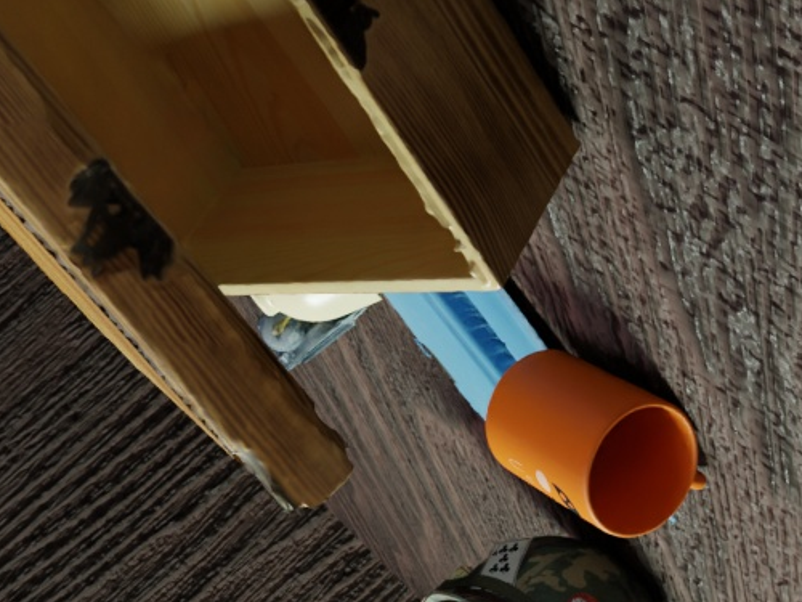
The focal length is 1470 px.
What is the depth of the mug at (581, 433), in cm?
83.9
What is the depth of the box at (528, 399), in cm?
97.1
